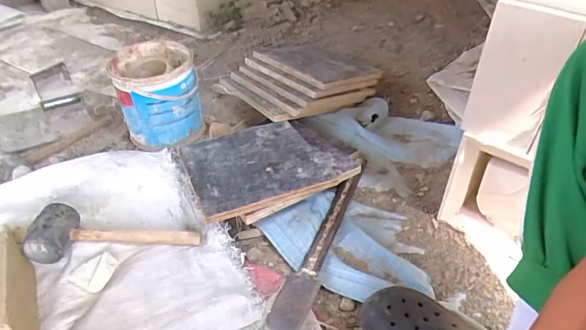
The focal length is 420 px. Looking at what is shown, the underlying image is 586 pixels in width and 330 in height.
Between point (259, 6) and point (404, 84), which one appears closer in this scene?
point (404, 84)

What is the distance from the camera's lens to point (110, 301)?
658 mm

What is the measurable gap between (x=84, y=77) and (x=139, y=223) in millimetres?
585

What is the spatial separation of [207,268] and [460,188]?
1.476 ft

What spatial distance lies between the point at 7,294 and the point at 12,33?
104.9 centimetres

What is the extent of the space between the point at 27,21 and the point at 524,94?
144.8cm

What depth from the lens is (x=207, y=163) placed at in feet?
2.62

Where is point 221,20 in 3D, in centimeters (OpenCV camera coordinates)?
(-22.7, -45.6, 133.3)

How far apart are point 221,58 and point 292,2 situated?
0.41 meters

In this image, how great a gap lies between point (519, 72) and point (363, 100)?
52.5cm

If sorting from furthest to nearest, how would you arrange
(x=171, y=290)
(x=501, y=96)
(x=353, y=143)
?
1. (x=353, y=143)
2. (x=171, y=290)
3. (x=501, y=96)

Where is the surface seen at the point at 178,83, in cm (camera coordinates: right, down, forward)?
(-23.0, -16.4, 84.9)

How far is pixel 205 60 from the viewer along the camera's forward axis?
118.8cm

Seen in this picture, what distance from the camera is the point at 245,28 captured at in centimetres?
134.9

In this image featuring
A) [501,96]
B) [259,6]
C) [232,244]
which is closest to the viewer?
[501,96]

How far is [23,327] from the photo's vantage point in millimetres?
575

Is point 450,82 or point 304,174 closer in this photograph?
point 304,174

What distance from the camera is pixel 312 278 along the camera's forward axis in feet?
2.26

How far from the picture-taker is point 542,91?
55.1 centimetres

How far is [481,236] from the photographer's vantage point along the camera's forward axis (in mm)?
747

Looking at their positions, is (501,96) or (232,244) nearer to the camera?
(501,96)

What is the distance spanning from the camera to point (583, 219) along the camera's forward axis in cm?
40.2

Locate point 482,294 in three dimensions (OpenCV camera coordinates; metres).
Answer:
(0.302, 0.205, 0.671)
